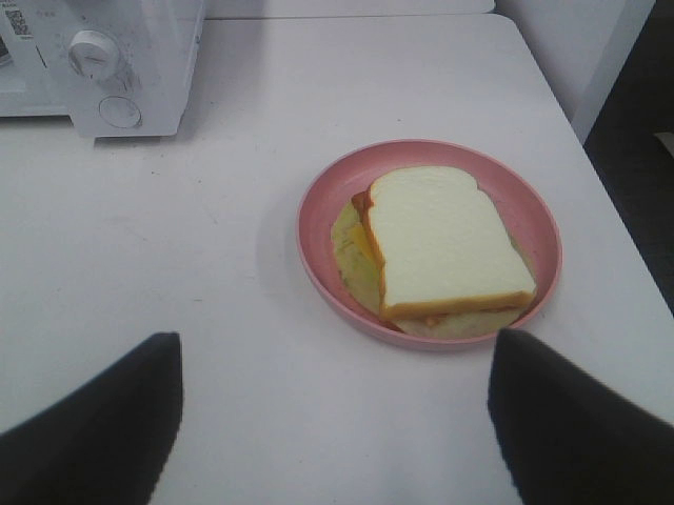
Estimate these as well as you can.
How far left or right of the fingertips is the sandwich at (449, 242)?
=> 8.7 cm right
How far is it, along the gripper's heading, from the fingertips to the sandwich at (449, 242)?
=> Roughly 25.4 cm
